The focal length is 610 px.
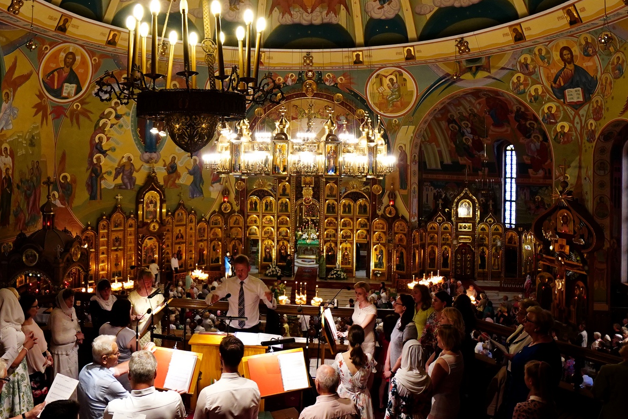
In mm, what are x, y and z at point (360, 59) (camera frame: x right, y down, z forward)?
(1332, -4317, 17205)

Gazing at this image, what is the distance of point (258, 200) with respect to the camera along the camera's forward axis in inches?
737

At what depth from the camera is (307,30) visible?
17375mm

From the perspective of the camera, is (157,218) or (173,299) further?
(157,218)

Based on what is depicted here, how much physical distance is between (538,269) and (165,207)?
32.8 ft

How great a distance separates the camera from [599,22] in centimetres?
1267

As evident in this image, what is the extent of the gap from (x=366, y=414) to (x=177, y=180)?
12164 mm

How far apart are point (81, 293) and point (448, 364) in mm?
8561

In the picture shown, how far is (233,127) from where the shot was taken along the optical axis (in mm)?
15774

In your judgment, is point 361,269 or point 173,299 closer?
point 173,299

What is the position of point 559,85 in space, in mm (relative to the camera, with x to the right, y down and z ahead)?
(5780, -2957, 14495)

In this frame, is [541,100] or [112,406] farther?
[541,100]

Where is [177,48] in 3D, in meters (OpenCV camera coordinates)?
(-3.28, -3.84, 14.01)

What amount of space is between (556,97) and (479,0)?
120 inches

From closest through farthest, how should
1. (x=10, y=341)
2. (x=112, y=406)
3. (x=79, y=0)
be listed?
(x=112, y=406) → (x=10, y=341) → (x=79, y=0)

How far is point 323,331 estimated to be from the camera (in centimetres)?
808

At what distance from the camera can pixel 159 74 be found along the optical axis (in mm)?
5406

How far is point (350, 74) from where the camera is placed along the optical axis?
17.6 m

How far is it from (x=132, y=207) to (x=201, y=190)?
7.63 feet

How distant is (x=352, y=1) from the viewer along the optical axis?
16.4m

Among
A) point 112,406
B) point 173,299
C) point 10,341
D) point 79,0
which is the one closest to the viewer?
point 112,406

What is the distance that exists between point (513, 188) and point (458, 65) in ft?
19.0

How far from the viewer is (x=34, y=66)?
13436 millimetres
